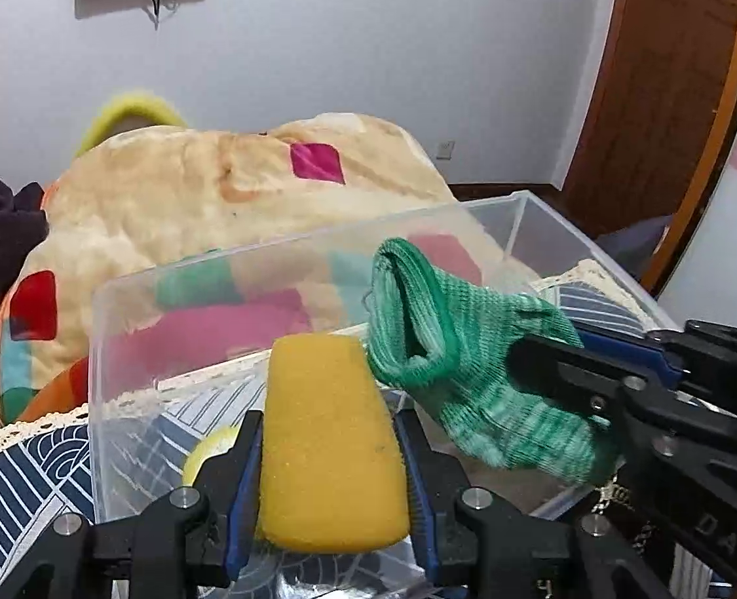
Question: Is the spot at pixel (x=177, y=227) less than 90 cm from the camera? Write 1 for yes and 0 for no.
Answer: 1

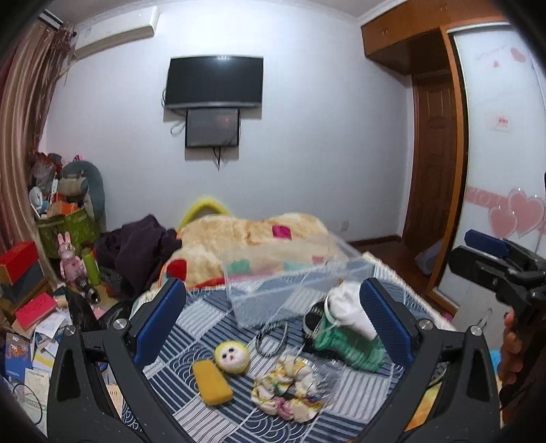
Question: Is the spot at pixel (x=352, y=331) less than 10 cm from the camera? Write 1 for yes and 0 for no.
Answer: 0

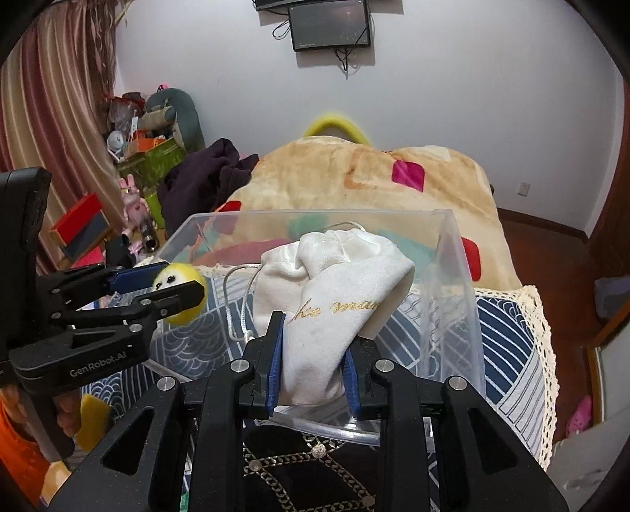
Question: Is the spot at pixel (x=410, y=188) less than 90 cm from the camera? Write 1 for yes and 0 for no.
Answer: 1

